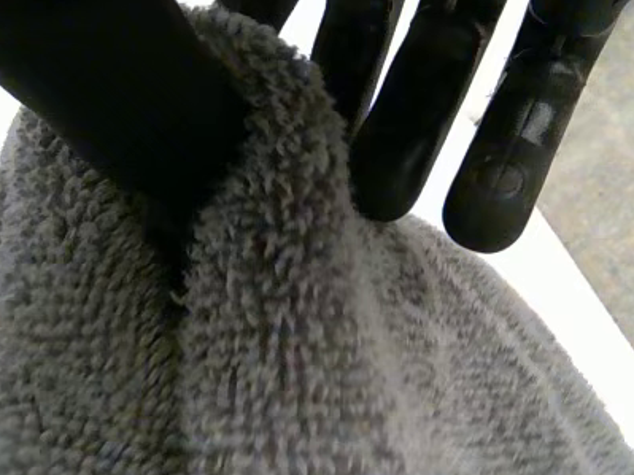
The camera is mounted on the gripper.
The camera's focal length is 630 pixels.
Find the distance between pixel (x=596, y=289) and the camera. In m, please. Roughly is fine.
Approximately 0.70 metres

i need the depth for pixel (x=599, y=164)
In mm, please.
Approximately 750 millimetres

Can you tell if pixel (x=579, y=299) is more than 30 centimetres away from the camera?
Yes

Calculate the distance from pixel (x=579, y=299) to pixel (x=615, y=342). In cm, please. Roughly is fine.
Approximately 5 centimetres

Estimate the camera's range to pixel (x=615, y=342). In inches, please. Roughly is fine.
Approximately 24 inches

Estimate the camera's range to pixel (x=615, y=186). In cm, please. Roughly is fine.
Approximately 73 centimetres

